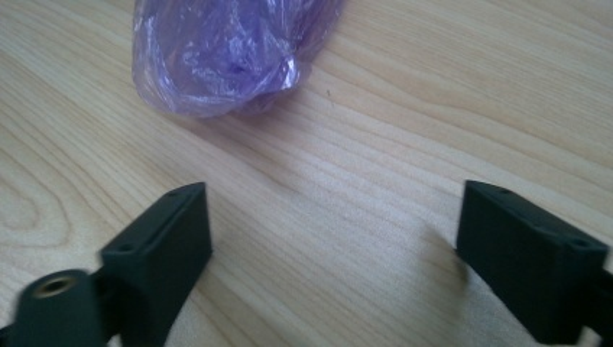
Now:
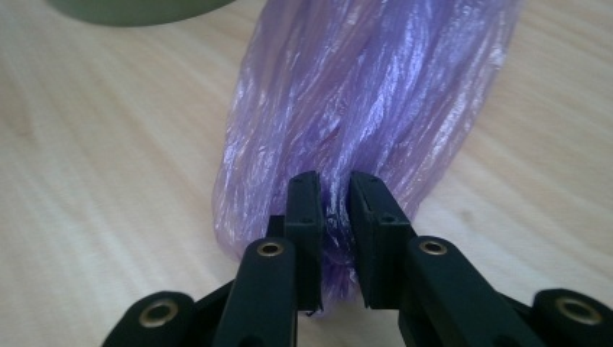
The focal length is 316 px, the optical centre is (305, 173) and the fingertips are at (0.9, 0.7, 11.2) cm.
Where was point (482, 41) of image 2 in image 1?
out of view
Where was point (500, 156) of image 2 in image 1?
[355, 50]
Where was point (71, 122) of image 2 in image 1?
out of view
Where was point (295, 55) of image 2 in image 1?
out of view
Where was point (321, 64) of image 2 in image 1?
out of view
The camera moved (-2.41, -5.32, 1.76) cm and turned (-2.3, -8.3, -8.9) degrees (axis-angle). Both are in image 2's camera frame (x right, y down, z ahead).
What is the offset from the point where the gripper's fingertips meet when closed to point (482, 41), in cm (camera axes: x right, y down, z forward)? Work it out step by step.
Match in image 1: out of view, so can't triangulate
Depth by eye ~ 14.1 cm
Right of the camera ~ 8.0 cm
Down from the camera ~ -6.0 cm
Offset = (right, down, depth) - fingertips = (8.0, -6.0, 14.1) - (0.9, 0.7, 11.2) = (7.1, -6.7, 2.9) cm
If I closed now, would that point be between the fingertips? no
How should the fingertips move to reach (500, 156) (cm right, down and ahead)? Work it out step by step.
Match in image 1: (355, 50)
Lens distortion: small
Without the rotation = (355, 50) rotated by (2.3, 8.3, 8.9) degrees = (425, 43)
Disparity in y = 43 - 156 = -113 px
Pixels from centre = 43 - 173 = -130 px
Depth = (focal length * move down - pixels from centre * move ahead) / disparity = (316 * (-5.32) - (-130) * 1.76) / (-113) = (-1681.12 - (-228.8)) / (-113) = -1452.32 / (-113) = 12.9 cm
Right of the camera = (x - centre x) * depth / focal length = (500 - 305) * 12.9 / 316 = 8.0 cm
Down from the camera = (y - centre y) * depth / focal length = (156 - 173) * 12.9 / 316 = -0.7 cm
Offset = (right, down, depth) - fingertips = (8.0, -0.7, 12.9) - (0.9, 0.7, 11.2) = (7.1, -1.4, 1.7) cm
If I closed now, would that point be between the fingertips? no
